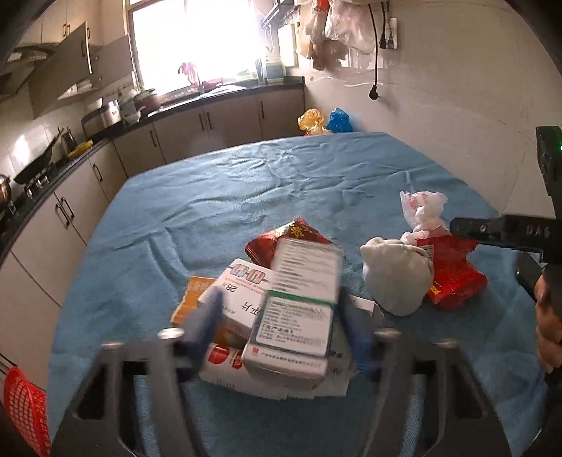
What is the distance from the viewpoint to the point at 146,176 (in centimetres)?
42.4

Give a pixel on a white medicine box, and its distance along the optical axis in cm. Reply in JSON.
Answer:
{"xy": [299, 306], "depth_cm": 9.4}

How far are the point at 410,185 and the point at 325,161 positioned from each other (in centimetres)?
15.9

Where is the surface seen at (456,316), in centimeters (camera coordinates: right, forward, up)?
(16.4, 13.8, -7.6)

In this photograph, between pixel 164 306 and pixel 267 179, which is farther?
pixel 267 179

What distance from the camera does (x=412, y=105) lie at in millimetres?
483

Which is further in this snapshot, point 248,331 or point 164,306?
point 164,306

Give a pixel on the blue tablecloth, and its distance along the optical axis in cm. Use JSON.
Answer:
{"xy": [281, 176], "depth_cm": 34.2}

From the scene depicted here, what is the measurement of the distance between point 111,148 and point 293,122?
134.6 centimetres

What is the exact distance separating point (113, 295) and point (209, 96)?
1427 millimetres

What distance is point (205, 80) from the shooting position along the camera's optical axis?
1435 millimetres

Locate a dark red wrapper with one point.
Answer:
[280, 233]

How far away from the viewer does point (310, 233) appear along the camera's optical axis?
0.197 metres

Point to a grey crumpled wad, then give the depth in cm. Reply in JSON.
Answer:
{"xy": [397, 278], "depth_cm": 14.1}

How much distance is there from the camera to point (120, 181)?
1.216 m

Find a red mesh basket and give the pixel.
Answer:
[25, 408]

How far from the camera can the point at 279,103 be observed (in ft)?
4.287

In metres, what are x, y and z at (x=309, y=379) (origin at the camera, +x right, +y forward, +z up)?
(0.012, 0.071, -0.058)

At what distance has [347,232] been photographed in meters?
0.234

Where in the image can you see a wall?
[457, 105]

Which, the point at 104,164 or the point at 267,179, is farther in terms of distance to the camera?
the point at 104,164

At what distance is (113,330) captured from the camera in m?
0.154

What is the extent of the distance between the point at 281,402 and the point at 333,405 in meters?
0.036
